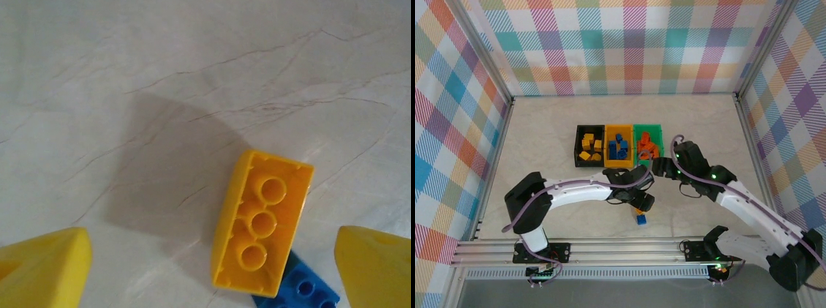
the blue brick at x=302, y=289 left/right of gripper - Right
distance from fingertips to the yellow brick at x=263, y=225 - 5 cm
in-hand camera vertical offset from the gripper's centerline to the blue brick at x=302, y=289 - Down by 6 cm
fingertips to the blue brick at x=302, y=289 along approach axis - 2 cm
